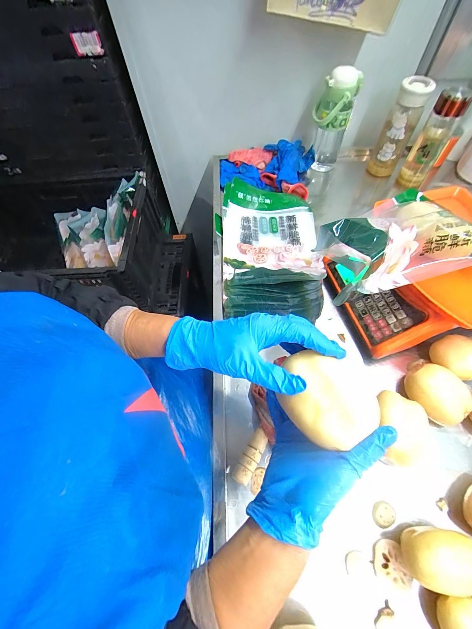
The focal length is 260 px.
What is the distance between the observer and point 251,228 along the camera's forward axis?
61.2 cm

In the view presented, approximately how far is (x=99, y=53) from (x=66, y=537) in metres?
0.899

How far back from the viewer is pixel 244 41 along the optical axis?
0.602 metres

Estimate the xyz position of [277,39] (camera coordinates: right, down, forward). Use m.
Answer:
(0.091, -0.610, 0.567)

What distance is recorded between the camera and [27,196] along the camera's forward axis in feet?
2.796

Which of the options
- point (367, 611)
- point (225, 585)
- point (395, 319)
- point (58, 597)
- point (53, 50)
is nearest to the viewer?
point (58, 597)

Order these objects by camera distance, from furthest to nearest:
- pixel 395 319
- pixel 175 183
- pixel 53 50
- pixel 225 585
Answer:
1. pixel 175 183
2. pixel 53 50
3. pixel 395 319
4. pixel 225 585

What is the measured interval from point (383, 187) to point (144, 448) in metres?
0.884

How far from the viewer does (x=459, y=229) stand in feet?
1.153

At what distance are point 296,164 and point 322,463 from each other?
728 millimetres

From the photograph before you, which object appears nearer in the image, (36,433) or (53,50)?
(36,433)

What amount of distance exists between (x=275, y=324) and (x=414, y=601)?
0.392 m

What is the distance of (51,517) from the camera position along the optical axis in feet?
0.448

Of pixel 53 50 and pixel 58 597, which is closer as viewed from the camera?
pixel 58 597

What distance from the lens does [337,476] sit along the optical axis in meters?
0.210

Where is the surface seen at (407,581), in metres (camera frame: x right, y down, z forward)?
(0.213, 0.332, 0.318)

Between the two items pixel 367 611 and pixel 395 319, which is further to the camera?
pixel 395 319

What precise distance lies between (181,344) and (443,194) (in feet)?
1.872

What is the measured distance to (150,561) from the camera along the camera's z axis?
0.479ft

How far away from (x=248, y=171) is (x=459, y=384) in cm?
71.4

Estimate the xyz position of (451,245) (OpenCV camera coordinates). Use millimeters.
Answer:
(296, -95, 352)

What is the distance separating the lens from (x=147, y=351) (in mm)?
296

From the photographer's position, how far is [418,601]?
1.027 ft
